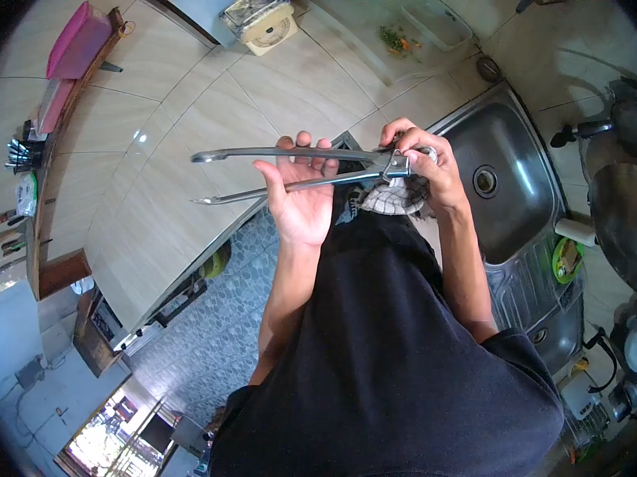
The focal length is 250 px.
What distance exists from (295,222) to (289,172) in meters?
0.065

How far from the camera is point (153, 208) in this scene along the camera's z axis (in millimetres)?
732

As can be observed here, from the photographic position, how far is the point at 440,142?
0.769ft

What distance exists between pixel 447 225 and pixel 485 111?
55.5 centimetres

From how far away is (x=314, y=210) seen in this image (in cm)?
30.3

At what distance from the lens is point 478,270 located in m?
0.312

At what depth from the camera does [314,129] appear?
1.922 feet

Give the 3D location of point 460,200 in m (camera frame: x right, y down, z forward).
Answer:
(0.176, -0.048, 0.264)

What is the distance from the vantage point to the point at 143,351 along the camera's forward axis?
90.65 inches

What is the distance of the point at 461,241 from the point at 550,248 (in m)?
0.659

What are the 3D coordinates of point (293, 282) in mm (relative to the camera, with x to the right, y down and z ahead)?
(-34, 62, 338)

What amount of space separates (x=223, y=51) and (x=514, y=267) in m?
1.159

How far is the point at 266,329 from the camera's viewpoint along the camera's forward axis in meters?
0.387

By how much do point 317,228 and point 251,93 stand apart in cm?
52.2

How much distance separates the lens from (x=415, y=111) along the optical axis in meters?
0.534

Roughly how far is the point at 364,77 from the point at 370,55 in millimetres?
77

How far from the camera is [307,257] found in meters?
0.321

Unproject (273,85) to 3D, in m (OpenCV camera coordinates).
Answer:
(-0.129, -0.422, 0.573)
